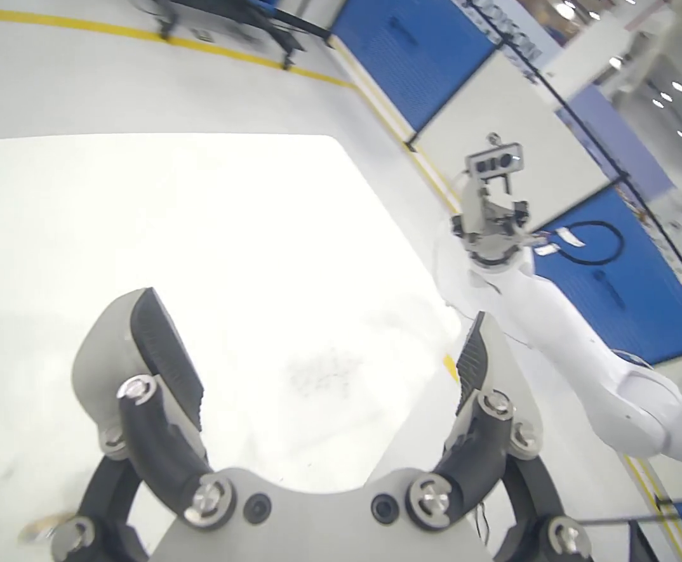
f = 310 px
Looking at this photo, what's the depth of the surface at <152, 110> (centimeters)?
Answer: 141.4 centimeters
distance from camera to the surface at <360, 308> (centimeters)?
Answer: 54.8 centimeters
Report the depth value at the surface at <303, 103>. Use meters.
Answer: 2.311 meters
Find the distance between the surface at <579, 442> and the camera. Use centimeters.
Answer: 232.9 centimeters
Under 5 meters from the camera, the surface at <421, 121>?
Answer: Yes
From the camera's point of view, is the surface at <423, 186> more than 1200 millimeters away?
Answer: Yes
